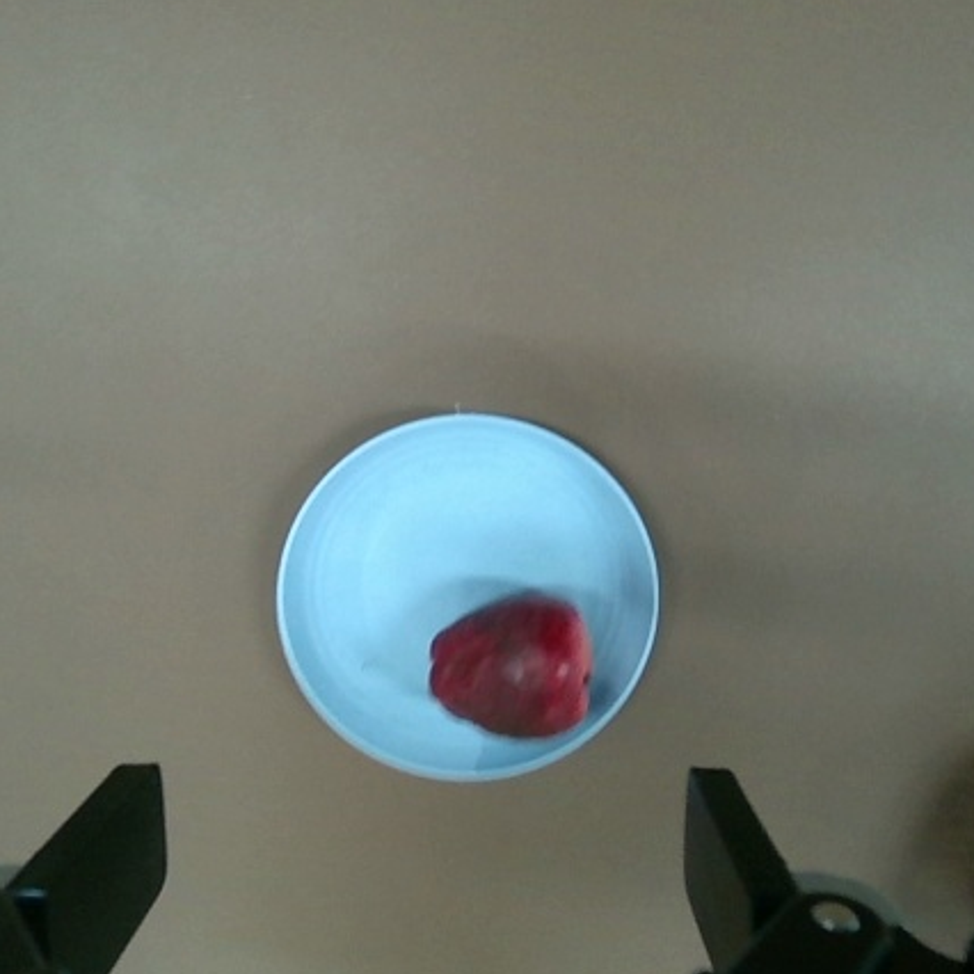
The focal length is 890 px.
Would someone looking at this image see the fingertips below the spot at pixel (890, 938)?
no
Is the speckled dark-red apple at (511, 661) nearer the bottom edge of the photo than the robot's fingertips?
no
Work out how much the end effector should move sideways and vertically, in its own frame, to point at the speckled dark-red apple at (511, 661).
25 mm to the right and 48 mm down
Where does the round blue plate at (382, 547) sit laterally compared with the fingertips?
43 mm to the left
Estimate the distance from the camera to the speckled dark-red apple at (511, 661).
434 mm
